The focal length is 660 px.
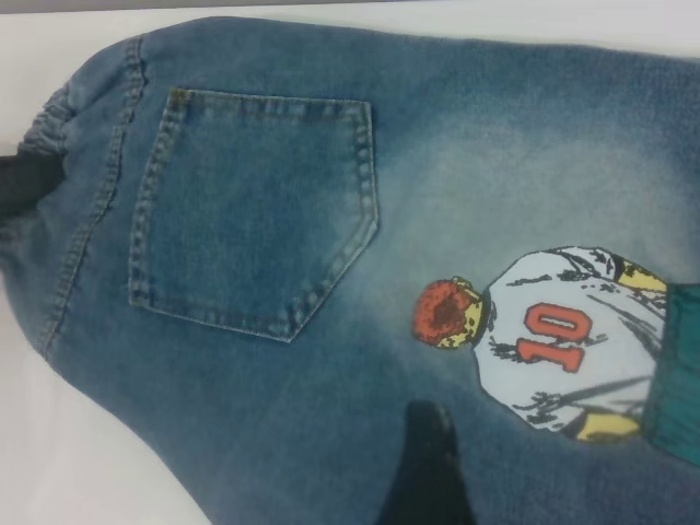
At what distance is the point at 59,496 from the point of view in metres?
0.361

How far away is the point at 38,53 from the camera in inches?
21.62

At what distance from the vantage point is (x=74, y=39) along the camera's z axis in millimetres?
530

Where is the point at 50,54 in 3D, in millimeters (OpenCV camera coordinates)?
(-236, -173, 540)

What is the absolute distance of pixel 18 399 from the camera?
1.314 feet

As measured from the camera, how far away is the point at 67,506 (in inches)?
14.04

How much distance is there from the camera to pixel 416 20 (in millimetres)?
360

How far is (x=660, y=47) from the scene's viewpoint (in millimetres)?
285

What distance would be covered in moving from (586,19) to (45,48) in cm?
43.2

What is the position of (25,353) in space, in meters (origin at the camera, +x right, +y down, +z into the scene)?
(-0.194, 0.052, 0.408)

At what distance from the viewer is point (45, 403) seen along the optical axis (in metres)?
0.388

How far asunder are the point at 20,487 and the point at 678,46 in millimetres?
400

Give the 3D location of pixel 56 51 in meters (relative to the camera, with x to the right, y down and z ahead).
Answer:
(-0.230, -0.173, 0.536)

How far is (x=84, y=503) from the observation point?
0.351 m
